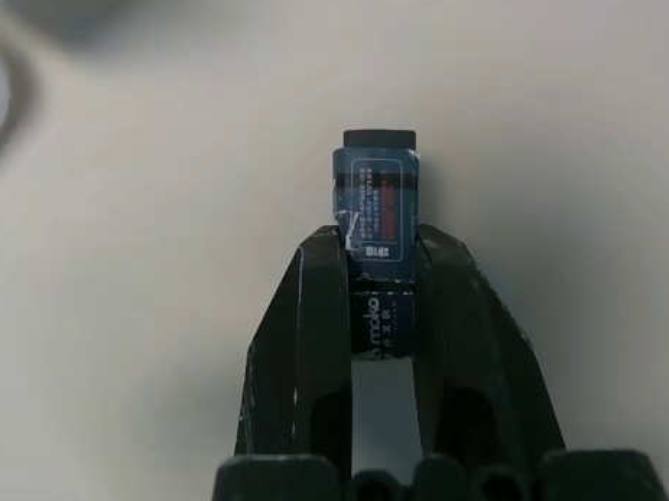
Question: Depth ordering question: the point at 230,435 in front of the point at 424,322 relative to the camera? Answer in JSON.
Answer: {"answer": false}

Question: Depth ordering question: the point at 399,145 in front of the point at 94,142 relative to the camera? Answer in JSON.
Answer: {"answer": true}

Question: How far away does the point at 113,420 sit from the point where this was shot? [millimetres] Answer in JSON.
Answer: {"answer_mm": 125}

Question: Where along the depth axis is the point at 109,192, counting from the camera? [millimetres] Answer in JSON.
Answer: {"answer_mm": 132}

